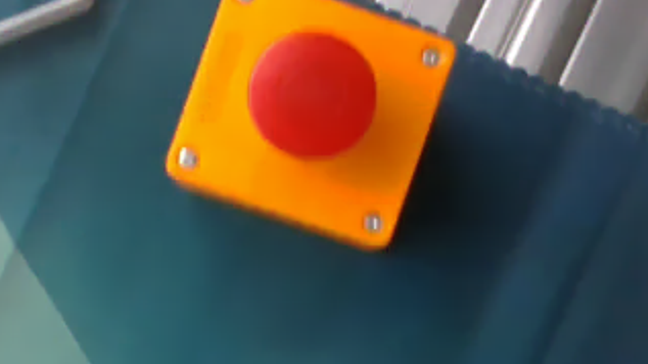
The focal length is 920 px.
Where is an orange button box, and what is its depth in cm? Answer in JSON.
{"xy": [309, 107], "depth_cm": 27.8}
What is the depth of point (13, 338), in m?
0.36
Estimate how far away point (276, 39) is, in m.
0.28
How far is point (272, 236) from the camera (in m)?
0.36
